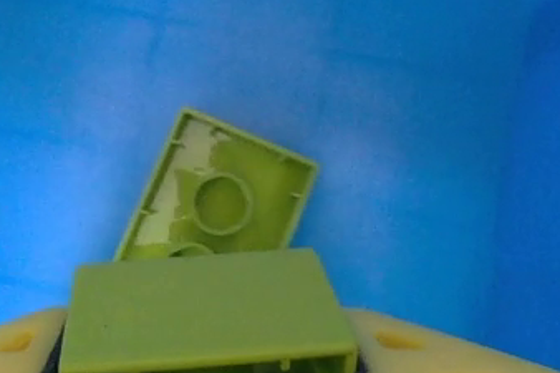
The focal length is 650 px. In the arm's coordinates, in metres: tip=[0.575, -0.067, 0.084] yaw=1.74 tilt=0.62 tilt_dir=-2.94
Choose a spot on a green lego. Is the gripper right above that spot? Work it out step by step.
Green lego: pixel (207, 317)
Where the gripper would land: (205, 341)
Gap right in the picture: about 0.001 m
Gap up in the picture: about 0.006 m
Picture right, in the arm's axes = (cos(yaw), sin(yaw)) = (cos(1.74), sin(1.74)) = (-0.168, 0.986)
Picture up, in the arm's axes = (-sin(yaw), cos(yaw)) = (-0.986, -0.168)
Move = gap right * picture right + gap up * picture up = 0.001 * (-0.168, 0.986) + 0.006 * (-0.986, -0.168) = (-0.006, 0.000) m
Goal = tip + move = (0.575, -0.067) + (-0.006, 0.000) = (0.569, -0.067) m
Distance to move = sqrt((-0.006)^2 + 0.000^2) = 0.006 m
Lined up (within 0.02 m)? 0.006 < 0.02, so yes
